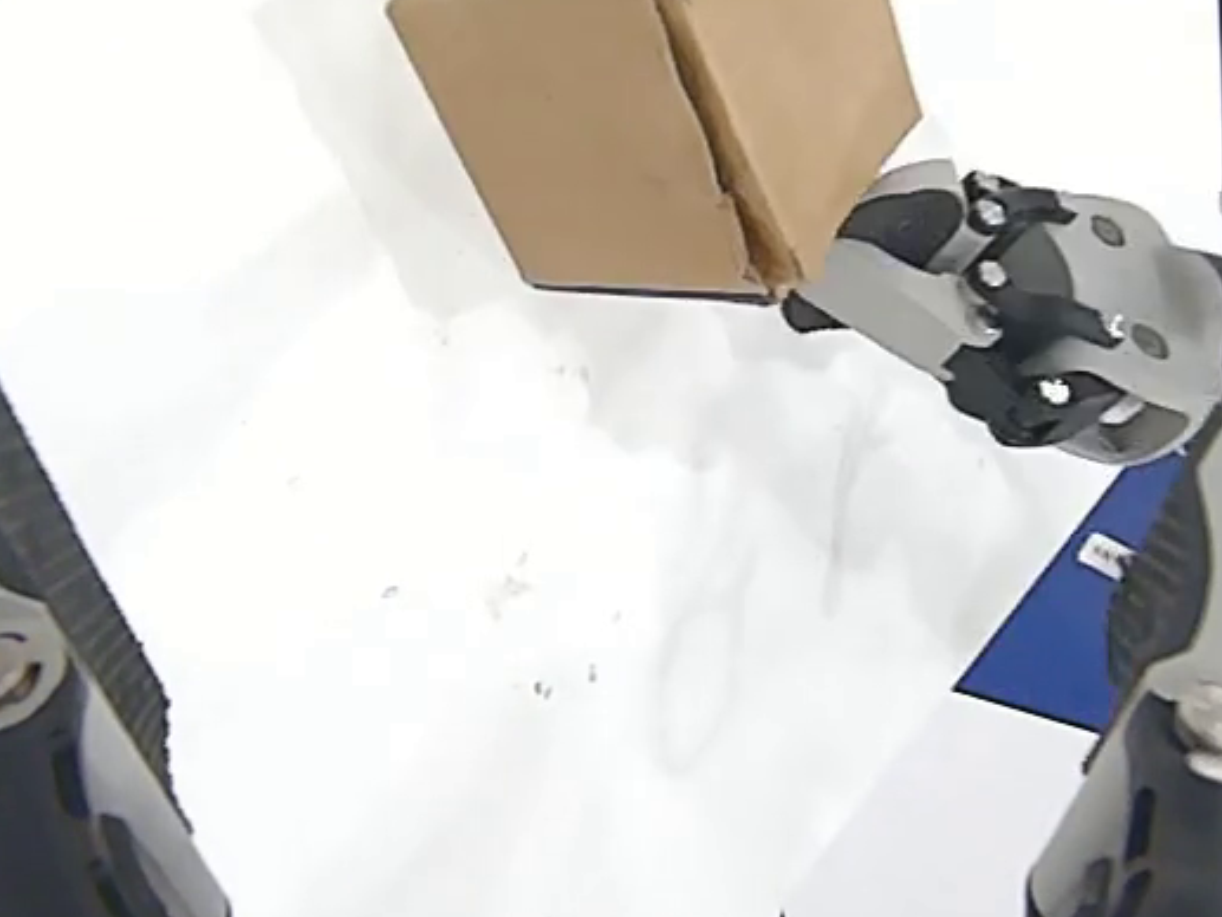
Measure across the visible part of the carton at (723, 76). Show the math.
Physical span ≈ 11.1 cm
Opposite edges: (456, 153), (897, 27)
Apparent span = √((897 - 456)² + (153 - 27)²) = 459 px
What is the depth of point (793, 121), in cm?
24.4
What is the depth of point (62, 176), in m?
0.216
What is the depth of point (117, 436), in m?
0.228
